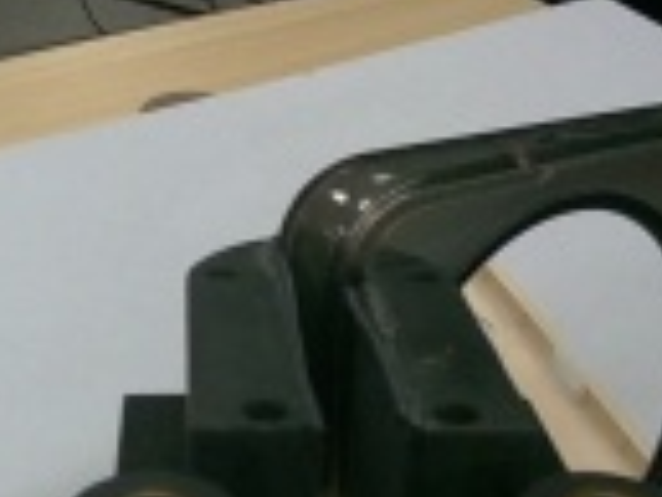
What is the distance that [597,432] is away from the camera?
0.350 m

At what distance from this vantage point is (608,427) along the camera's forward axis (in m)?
0.351

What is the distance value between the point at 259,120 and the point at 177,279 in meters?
0.111

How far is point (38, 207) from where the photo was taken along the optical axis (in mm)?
398

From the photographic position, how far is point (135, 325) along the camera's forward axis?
35.7 centimetres

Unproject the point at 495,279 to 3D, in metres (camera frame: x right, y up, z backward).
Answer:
(0.056, -0.011, -0.396)

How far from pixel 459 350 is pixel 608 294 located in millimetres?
332

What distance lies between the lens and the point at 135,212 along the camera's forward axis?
0.403 m

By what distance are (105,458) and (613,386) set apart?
6.55 inches

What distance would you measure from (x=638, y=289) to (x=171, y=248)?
0.552 ft

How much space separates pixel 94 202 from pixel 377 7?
256 millimetres

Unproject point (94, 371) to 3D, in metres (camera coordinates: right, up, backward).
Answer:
(-0.073, -0.038, -0.338)

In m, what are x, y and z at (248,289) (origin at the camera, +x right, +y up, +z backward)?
(-0.007, -0.004, -0.099)

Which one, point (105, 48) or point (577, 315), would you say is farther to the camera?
point (105, 48)

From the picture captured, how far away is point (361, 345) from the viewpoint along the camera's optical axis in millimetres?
90

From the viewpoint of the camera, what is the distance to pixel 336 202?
4.17 inches

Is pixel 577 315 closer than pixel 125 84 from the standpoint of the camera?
Yes

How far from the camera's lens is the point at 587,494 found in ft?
0.246

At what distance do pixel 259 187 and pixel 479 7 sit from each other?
0.247 metres

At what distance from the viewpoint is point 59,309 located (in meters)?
0.356
